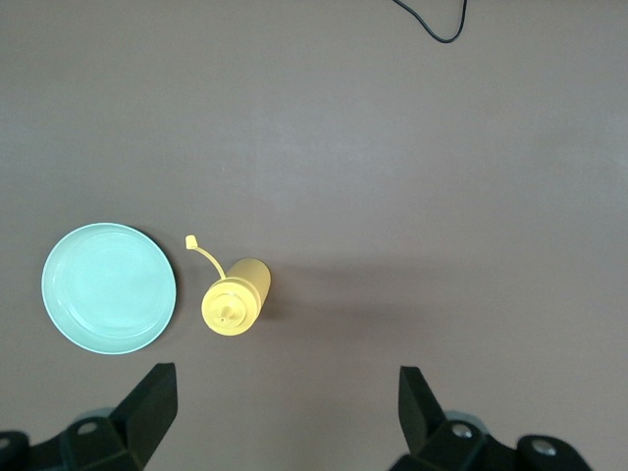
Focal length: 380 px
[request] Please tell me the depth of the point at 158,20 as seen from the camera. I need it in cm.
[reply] 54.2 centimetres
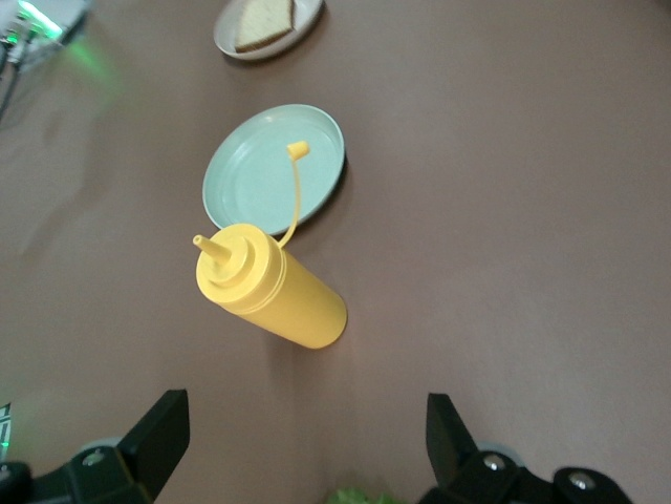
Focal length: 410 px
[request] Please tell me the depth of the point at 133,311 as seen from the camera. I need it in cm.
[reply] 52.3 centimetres
